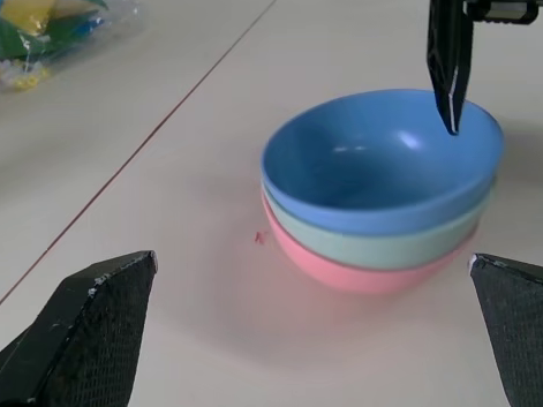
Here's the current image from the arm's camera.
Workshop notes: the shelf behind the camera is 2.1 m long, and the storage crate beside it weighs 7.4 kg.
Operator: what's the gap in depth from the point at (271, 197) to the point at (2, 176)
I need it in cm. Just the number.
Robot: 11.3
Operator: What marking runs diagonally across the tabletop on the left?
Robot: A thin red line
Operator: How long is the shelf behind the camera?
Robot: The shelf behind the camera is 2.1 m long.
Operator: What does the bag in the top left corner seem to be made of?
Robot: Clear plastic
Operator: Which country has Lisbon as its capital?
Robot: Lisbon is the capital of Portugal.
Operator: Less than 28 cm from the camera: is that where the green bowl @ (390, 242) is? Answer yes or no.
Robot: Yes.
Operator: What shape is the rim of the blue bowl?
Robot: The rim of the blue bowl is round.
